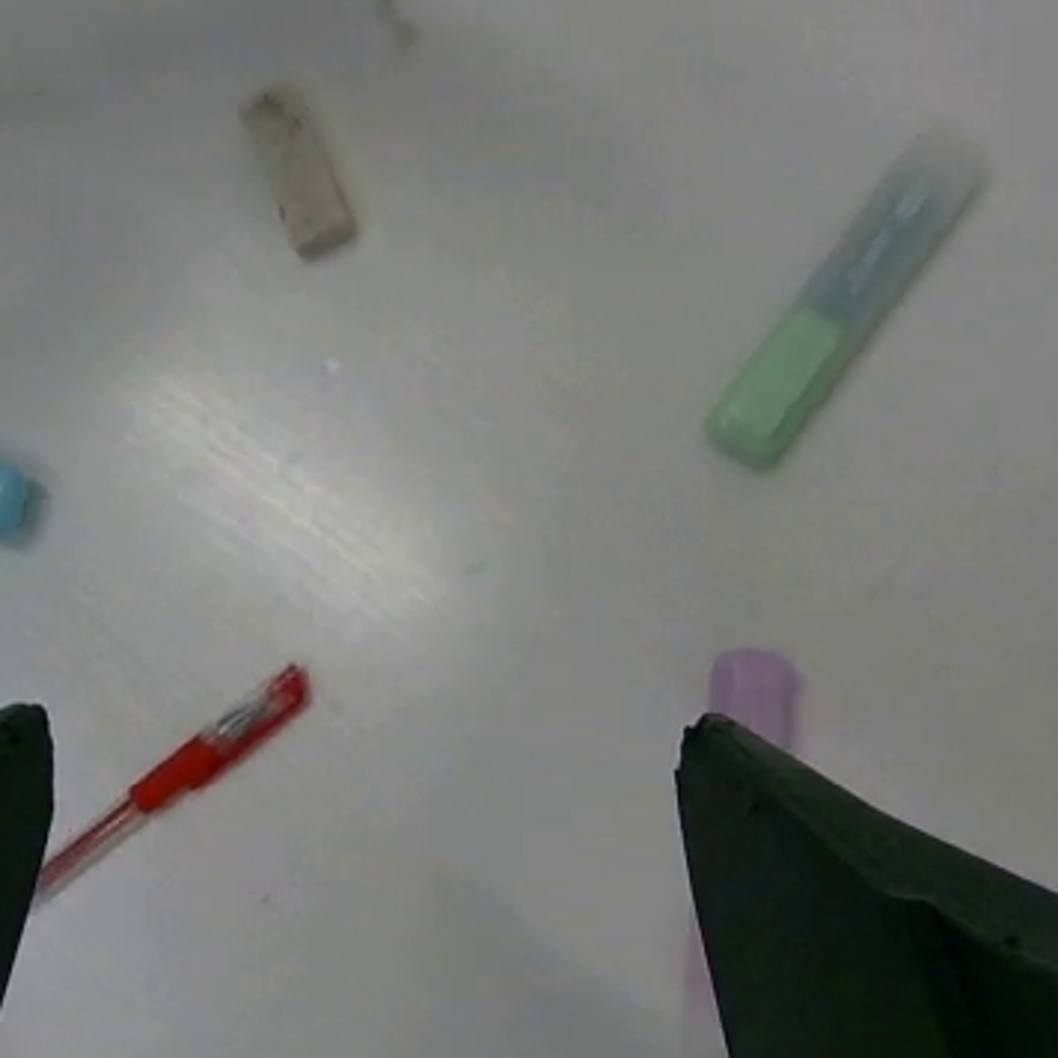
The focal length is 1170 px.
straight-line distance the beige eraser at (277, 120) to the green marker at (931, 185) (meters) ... 0.20
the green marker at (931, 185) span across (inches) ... 1
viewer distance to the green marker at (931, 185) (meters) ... 0.35
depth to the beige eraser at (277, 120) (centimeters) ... 38
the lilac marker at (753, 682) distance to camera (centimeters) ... 34
